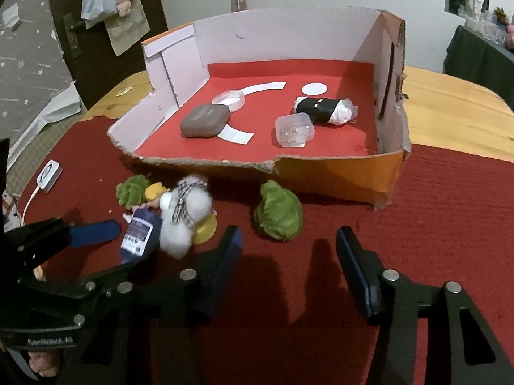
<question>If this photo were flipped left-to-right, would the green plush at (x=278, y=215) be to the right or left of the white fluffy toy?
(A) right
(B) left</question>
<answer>B</answer>
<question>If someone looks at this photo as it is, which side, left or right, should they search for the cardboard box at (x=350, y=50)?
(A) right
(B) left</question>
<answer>A</answer>
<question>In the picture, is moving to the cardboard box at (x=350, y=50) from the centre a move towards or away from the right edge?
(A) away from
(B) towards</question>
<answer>B</answer>
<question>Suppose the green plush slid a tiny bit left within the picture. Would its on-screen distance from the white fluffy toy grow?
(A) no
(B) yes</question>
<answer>A</answer>
